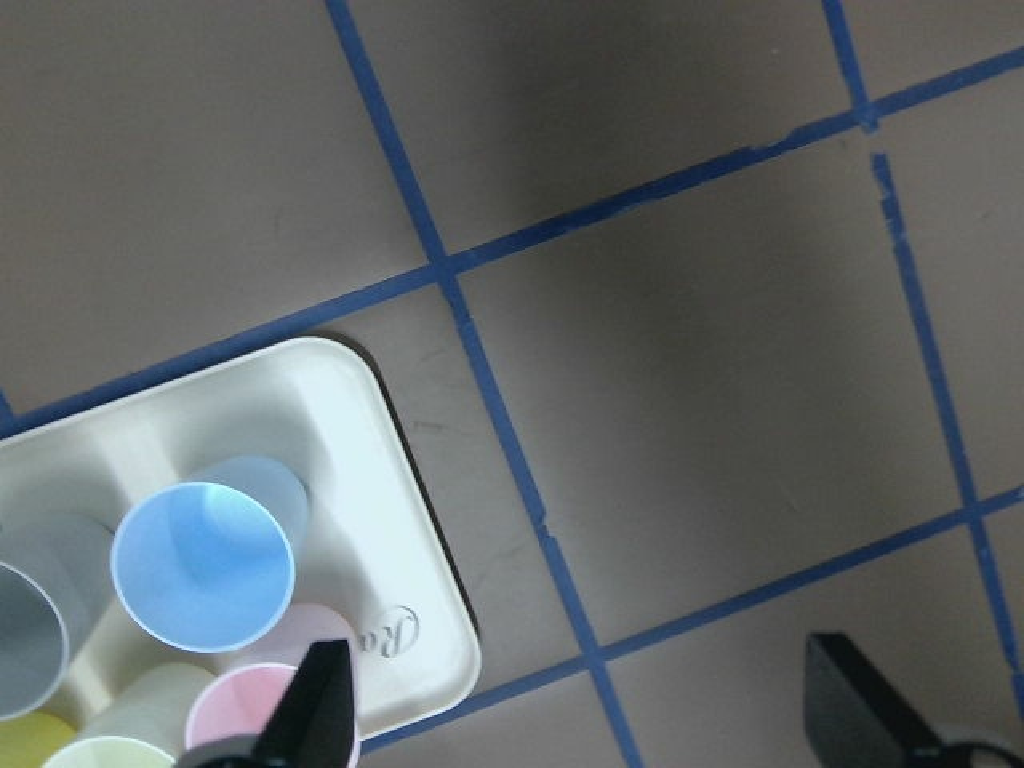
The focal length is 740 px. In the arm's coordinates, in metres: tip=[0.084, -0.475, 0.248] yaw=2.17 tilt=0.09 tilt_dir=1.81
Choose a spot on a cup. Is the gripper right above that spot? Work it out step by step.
Cup: at (55, 580)
Spot straight below the gripper: (503, 425)
Gap right in the picture ≈ -0.207 m
Gap up in the picture ≈ -0.050 m
Picture right, in the arm's axes = (cos(yaw), sin(yaw)) = (cos(2.17), sin(2.17)) = (-0.564, 0.826)
Picture up, in the arm's axes = (-sin(yaw), cos(yaw)) = (-0.826, -0.564)
Move = gap right * picture right + gap up * picture up = -0.207 * (-0.564, 0.826) + (-0.050) * (-0.826, -0.564) = (0.158, -0.143) m
New position = tip + move = (0.084, -0.475) + (0.158, -0.143) = (0.242, -0.618) m
Distance to move = sqrt(0.158^2 + (-0.143)^2) = 0.213 m
Lined up (within 0.02 m)? 0.213 >= 0.02, so no
